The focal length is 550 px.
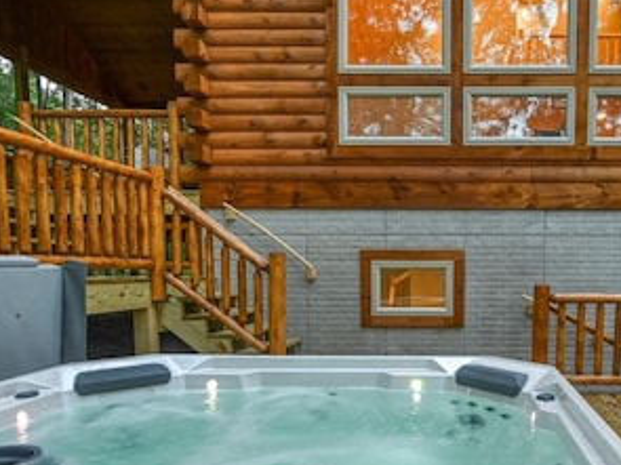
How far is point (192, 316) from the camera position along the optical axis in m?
4.91

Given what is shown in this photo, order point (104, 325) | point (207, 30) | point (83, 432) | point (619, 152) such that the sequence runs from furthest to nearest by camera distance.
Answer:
point (104, 325) → point (207, 30) → point (619, 152) → point (83, 432)

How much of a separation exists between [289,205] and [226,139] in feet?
2.78

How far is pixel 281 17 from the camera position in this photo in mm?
5666

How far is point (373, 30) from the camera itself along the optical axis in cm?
546

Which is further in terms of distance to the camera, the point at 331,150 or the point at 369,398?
the point at 331,150

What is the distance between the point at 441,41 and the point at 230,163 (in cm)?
227

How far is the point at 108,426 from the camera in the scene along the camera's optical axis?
2840 mm

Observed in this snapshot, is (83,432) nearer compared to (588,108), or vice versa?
(83,432)

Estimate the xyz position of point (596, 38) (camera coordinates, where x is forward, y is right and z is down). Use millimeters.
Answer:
(4837, 2618, -1782)

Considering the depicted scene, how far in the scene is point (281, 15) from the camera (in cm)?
566

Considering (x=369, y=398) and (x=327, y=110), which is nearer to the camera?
(x=369, y=398)

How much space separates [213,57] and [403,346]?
3.22 m

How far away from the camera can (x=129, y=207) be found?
470cm

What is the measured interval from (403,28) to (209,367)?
3630mm

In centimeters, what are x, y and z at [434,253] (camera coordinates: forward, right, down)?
(508, 118, 20)

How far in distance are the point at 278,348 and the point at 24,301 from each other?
184 cm

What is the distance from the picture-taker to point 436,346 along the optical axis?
16.7 feet

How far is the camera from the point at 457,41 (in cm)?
517

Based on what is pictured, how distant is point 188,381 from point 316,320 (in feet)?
7.18

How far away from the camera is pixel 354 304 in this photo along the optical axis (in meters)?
5.28

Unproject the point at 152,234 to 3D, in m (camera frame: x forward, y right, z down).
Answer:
(4.82, -1.14, 0.06)

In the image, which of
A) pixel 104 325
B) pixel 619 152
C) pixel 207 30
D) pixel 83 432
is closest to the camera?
pixel 83 432
